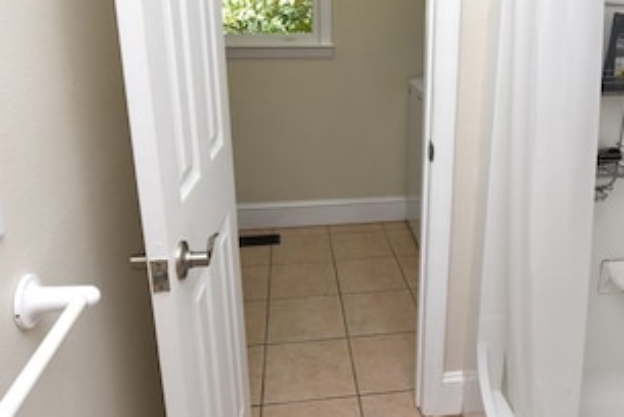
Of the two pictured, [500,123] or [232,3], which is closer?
[500,123]

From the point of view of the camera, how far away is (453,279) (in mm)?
1712

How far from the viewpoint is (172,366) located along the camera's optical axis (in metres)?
0.96

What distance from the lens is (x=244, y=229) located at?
3.32 meters

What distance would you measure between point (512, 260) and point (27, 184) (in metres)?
1.11

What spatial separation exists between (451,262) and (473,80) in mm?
565

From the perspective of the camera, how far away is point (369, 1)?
290cm

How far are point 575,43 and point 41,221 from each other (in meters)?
1.07

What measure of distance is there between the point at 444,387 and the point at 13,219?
150 centimetres

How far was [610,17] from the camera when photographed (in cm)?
132

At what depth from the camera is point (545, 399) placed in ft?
4.57

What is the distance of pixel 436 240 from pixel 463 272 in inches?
6.2

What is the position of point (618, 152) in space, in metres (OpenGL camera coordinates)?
(0.88, 0.16, -1.47)

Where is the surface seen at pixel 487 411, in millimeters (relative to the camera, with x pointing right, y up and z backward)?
(516, -574, -1606)

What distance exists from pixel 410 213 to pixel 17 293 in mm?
2671

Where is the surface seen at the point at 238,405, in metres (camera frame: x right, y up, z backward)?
(-0.18, -0.51, -1.57)

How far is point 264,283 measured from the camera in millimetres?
2739

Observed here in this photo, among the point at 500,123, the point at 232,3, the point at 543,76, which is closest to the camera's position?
the point at 543,76

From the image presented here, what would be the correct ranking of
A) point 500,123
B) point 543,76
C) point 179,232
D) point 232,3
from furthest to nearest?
point 232,3 → point 500,123 → point 543,76 → point 179,232

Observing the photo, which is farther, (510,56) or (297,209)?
(297,209)

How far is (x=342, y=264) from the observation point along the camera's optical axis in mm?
2880

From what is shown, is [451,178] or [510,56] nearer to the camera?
[510,56]

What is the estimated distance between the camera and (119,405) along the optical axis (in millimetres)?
1144
